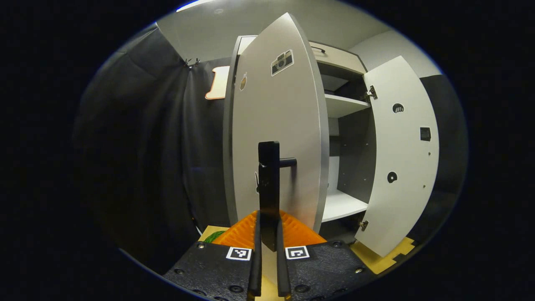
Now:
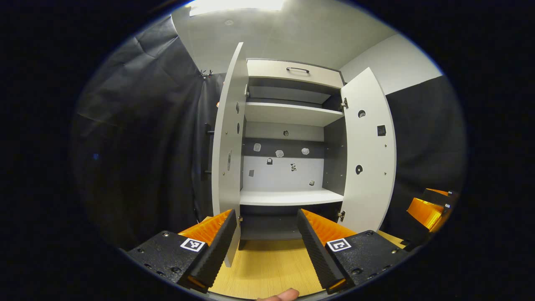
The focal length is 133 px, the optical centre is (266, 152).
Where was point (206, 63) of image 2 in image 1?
[190, 51]
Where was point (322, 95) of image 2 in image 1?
[338, 81]
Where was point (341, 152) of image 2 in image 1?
[365, 152]
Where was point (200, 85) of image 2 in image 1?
[186, 76]
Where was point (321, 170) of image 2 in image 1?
[336, 170]
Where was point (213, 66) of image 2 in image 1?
[198, 53]
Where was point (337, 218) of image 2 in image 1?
[358, 227]
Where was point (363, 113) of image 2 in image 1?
[399, 107]
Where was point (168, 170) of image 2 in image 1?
[155, 183]
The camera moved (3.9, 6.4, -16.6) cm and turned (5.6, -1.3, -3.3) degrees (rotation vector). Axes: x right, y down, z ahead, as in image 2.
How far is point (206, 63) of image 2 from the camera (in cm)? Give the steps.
Match in image 1: (190, 51)
Lens distortion: too large to triangulate
Depth by eye: about 93.6 cm
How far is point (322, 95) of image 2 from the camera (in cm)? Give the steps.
Match in image 1: (338, 81)
Lens distortion: too large to triangulate
Depth by eye: about 64.7 cm
